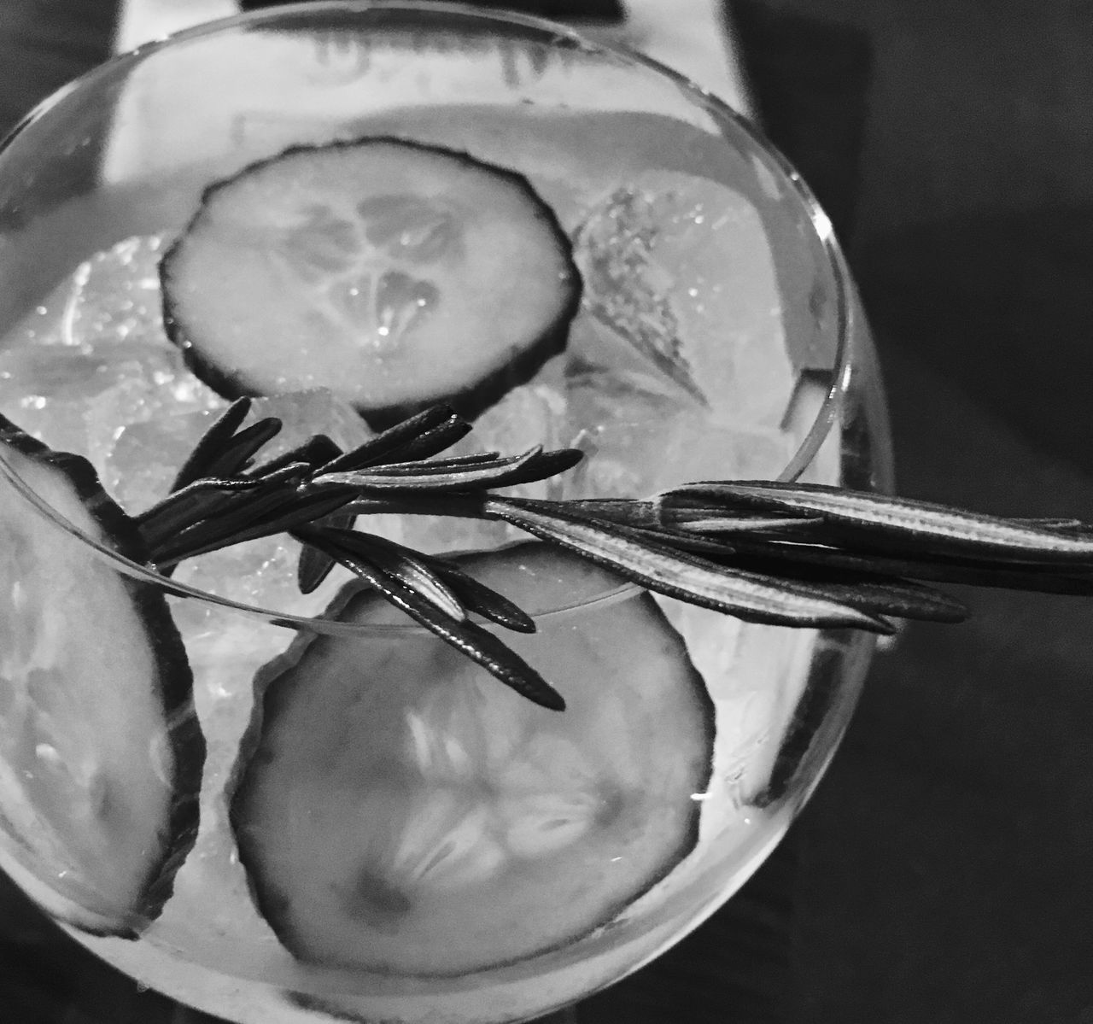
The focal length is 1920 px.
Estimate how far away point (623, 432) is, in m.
0.22
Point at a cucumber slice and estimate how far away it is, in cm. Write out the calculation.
Position in the image: (469, 780)
Edges: (246, 864), (705, 694)
Apparent size = √((705 − 246)² + (864 − 694)²) = 489 px
Actual size ≈ 4.1 cm
Distance = focal length × actual size / apparent size = 1920 × 4.1 / 489 = 16.1 cm
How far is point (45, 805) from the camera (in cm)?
17.3
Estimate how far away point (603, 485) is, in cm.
21.4
